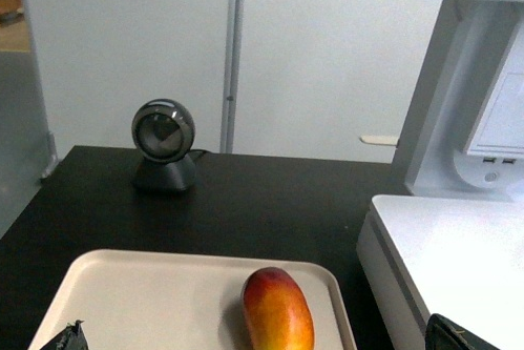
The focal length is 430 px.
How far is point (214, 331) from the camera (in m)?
0.422
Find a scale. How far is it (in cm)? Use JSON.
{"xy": [480, 103], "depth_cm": 46.8}
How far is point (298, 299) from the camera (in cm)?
38.9
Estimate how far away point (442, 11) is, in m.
0.497
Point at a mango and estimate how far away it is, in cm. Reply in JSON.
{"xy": [276, 313], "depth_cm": 37.3}
